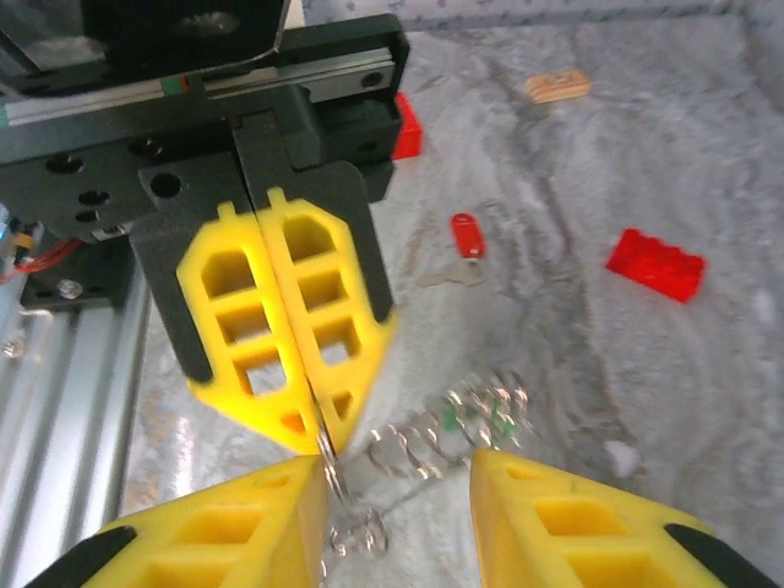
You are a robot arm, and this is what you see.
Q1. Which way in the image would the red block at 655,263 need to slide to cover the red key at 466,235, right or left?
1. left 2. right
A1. 1

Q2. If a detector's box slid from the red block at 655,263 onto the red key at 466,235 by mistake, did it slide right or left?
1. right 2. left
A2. 2

